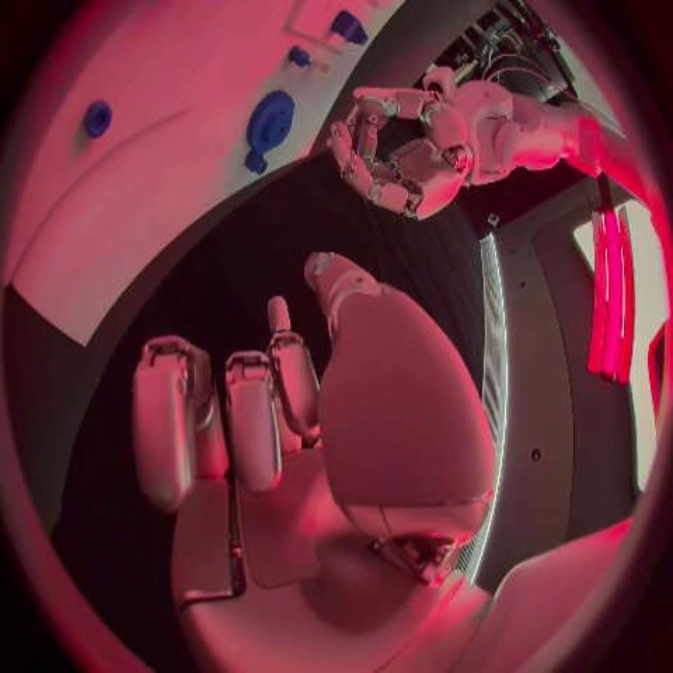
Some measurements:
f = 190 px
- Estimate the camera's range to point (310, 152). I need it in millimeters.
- approx. 301 millimeters
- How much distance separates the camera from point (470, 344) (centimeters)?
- approx. 141.8 centimeters
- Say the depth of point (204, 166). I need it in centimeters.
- approx. 12.5 centimeters
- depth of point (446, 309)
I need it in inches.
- approx. 47.4 inches
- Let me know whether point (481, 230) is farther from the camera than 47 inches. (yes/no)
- yes
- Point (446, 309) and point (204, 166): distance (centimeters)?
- approx. 142.6 centimeters
